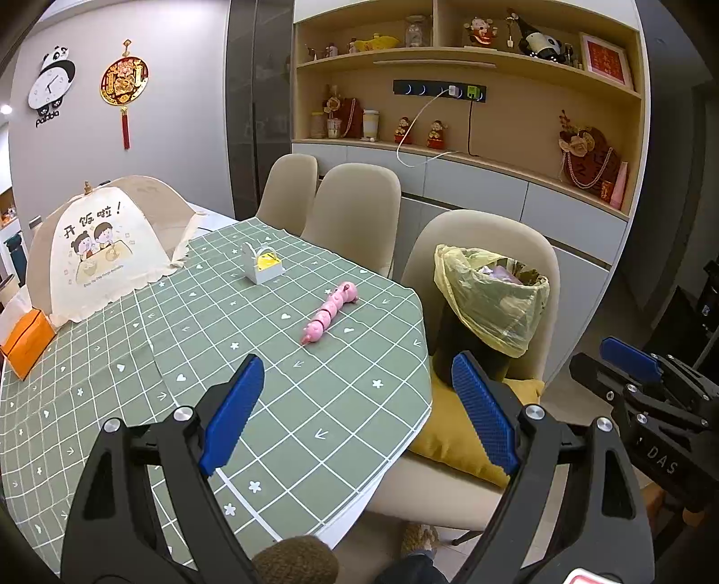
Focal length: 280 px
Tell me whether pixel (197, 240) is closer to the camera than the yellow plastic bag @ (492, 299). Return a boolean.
False
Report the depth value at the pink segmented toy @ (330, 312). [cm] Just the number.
42.2
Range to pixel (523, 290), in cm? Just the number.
41.6
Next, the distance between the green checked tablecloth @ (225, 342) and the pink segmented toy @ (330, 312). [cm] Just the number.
17.2
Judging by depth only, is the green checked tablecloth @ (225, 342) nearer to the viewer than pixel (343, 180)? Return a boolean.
True
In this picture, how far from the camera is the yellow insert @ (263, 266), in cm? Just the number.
51.8
